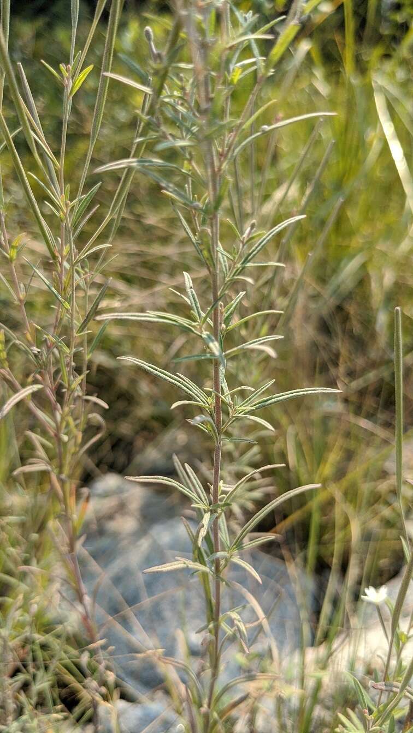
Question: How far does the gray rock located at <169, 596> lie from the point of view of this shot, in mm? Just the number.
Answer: 731

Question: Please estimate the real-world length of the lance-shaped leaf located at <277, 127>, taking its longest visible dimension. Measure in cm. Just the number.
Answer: 4.9

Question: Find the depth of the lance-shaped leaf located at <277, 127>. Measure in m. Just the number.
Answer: 0.407

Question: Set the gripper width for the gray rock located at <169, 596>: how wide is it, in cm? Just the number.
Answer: 18.8

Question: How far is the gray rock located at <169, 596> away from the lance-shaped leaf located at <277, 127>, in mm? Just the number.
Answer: 444

